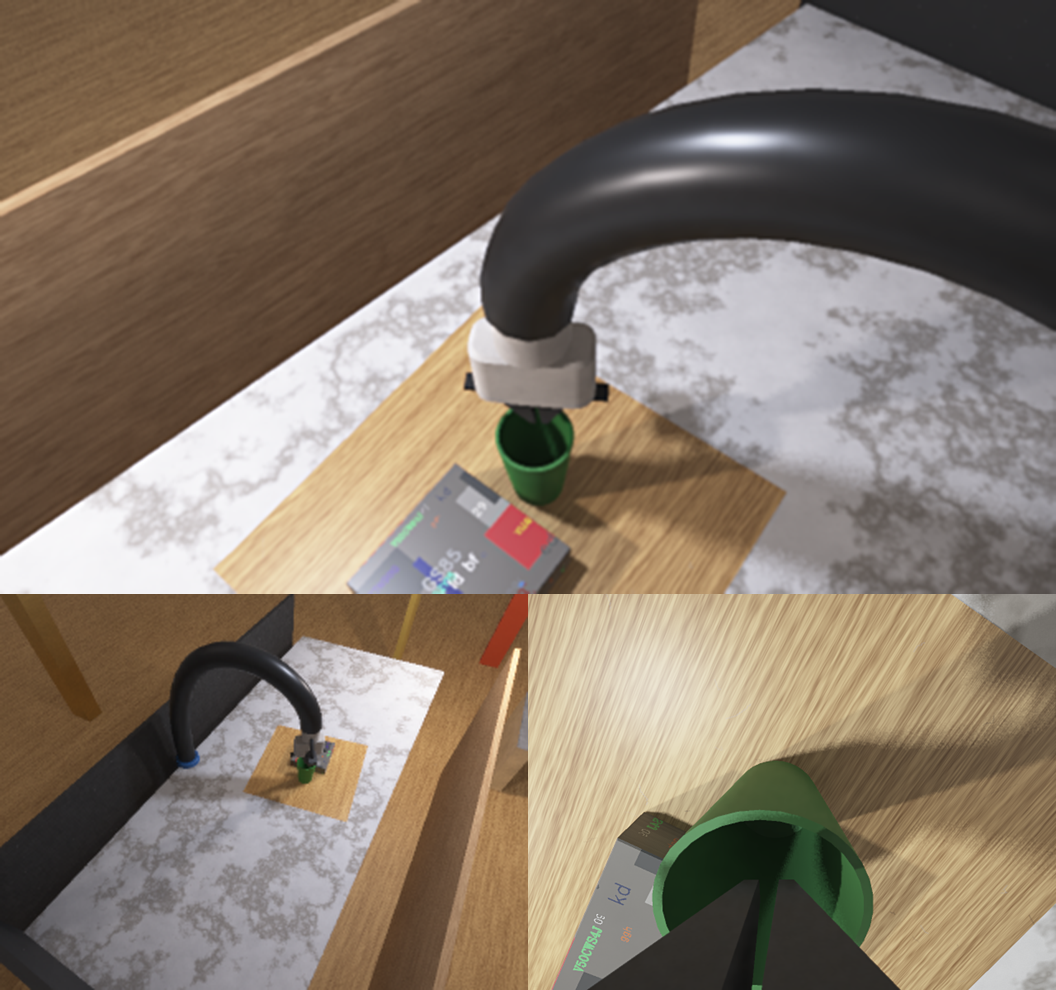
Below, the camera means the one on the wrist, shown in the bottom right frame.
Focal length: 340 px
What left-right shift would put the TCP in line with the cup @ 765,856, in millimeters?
Left by 8 mm.

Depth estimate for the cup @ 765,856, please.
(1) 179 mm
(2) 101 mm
1

